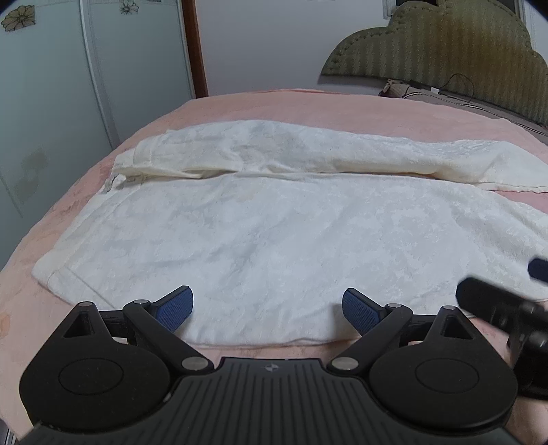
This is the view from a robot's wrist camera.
distance from camera to the green headboard located at column 445, row 51 ... 91 centimeters
the white pants located at column 274, row 233 compared to the pink bedspread located at column 274, row 103, nearer ... the white pants
the surface at column 443, row 138 depth ... 40 centimeters
distance camera to the surface at column 200, row 35 ... 118 centimeters
greater camera distance (the surface at column 90, row 162, the surface at column 164, row 105) ... the surface at column 164, row 105
more remote of the surface at column 302, row 369 and the surface at column 386, row 135 ... the surface at column 386, row 135
viewer distance to the surface at column 152, row 87 ... 97 centimeters
